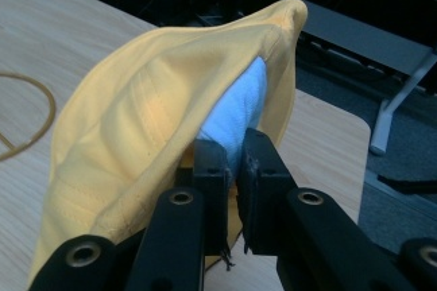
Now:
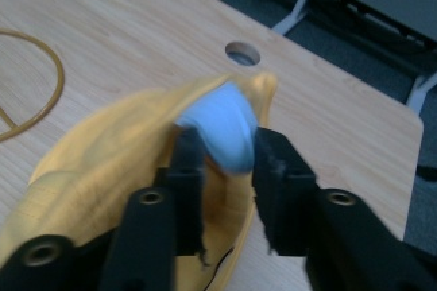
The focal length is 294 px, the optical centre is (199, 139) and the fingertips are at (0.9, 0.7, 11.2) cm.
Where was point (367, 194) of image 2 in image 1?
[330, 192]
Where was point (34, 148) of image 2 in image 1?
[31, 165]
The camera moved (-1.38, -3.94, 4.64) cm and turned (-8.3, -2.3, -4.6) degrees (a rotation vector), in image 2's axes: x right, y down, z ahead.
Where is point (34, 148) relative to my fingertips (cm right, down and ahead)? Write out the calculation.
In image 1: (31, 165)
Lens distortion: small
With the camera's turn undone = (31, 165) rotated by (8.3, 2.3, 4.6) degrees = (46, 109)
Disparity in y = 109 - 148 = -39 px
Pixels from centre = 109 - 139 = -30 px
Depth = (focal length × move down - pixels from centre × move ahead) / disparity = (294 × (-3.94) - (-30) × 4.64) / (-39) = (-1158.36 - (-139.2)) / (-39) = -1019.16 / (-39) = 26.1 cm
Right of the camera = (x - centre x) × depth / focal length = (34 - 199) × 26.1 / 294 = -14.6 cm
Down from the camera = (y - centre y) × depth / focal length = (148 - 139) × 26.1 / 294 = 0.8 cm
Offset = (right, down, depth) - fingertips = (-14.6, 0.8, 26.1) - (0.9, 0.7, 11.2) = (-15.5, 0.1, 14.9) cm
Between the fingers? no
